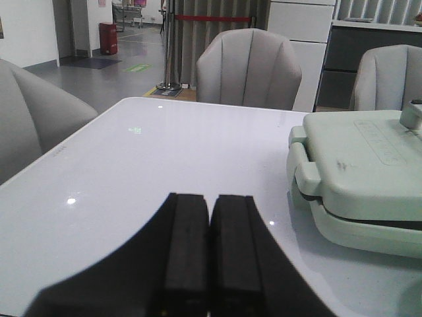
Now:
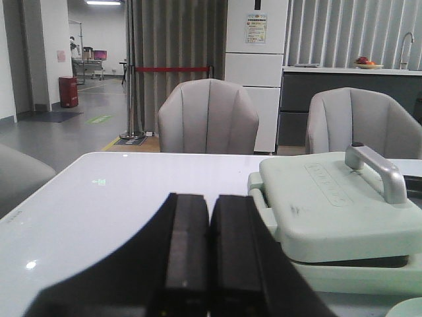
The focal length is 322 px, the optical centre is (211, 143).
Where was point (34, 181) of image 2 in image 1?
[78, 119]
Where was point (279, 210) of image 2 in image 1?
[323, 164]
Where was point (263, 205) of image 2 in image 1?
[305, 159]
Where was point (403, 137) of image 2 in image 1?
out of view
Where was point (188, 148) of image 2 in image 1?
[224, 101]
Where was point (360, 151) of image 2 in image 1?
[420, 109]
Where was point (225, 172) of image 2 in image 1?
[263, 125]
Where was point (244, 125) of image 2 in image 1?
[286, 80]
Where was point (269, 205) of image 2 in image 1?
[312, 159]
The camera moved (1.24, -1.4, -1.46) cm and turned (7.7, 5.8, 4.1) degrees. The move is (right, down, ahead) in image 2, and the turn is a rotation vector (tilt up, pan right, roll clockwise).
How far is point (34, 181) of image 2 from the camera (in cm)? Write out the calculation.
In image 1: (78, 119)
Lens distortion: small
Without the rotation = (78, 119) rotated by (-7.7, -5.8, -4.1) degrees = (38, 173)
Disparity in y = 173 - 181 = -8 px, too small to triangulate
Depth by eye ≈ 72.9 cm
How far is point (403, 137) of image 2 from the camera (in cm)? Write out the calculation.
In image 1: out of view, so can't triangulate
Depth by eye ≈ 134.2 cm
